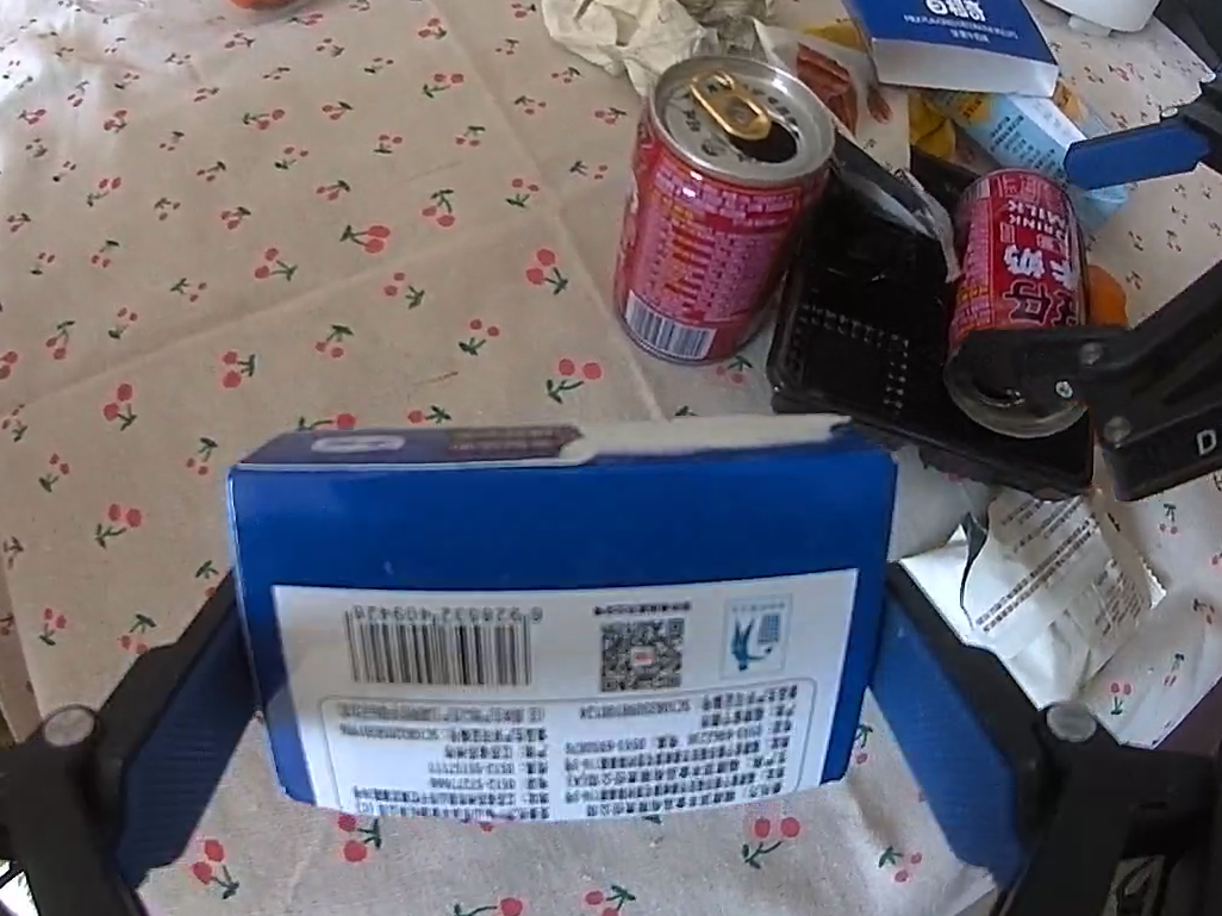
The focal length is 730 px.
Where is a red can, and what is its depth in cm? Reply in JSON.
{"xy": [731, 154], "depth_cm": 16.8}
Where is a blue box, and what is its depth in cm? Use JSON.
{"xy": [521, 622], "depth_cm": 9.1}
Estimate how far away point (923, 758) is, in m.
0.08
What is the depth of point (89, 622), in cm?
18.2
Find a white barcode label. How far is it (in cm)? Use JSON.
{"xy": [666, 337], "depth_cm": 22.3}
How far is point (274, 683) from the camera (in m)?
0.09
